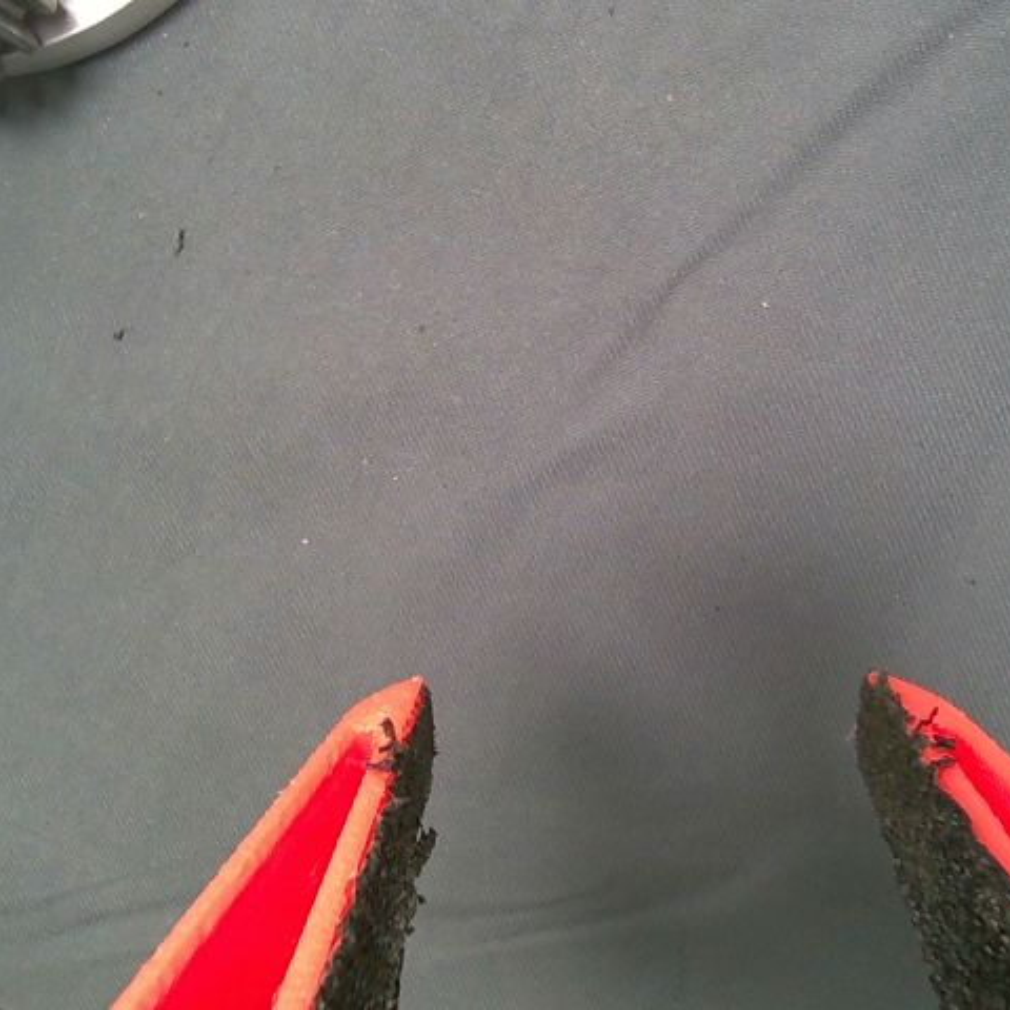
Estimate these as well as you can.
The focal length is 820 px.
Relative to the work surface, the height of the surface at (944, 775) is 8.7 cm.
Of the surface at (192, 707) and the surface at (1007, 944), the surface at (1007, 944) is higher.
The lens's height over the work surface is 15.9 cm.
